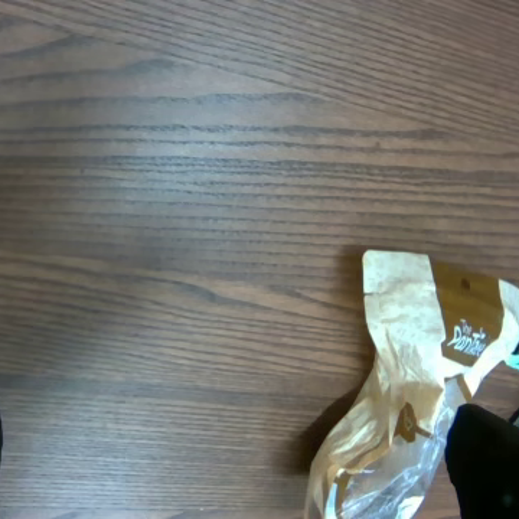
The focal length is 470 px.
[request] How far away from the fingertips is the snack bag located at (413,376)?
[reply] 224 mm
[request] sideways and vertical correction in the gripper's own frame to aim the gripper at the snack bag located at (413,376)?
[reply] right by 118 mm / down by 115 mm
